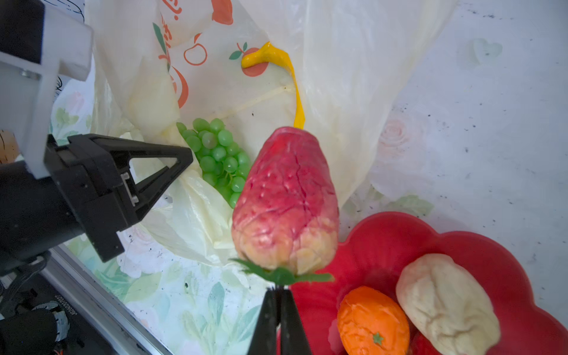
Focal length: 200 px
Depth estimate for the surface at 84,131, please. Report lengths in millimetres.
Around 342 mm.
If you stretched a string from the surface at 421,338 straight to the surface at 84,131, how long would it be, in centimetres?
About 54.6 cm.
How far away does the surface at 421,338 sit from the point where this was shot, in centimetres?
Its depth is about 19.4 cm.
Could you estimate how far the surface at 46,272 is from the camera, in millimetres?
About 311 mm.
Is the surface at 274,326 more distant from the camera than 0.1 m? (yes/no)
No
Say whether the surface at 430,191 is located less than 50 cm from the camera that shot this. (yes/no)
Yes
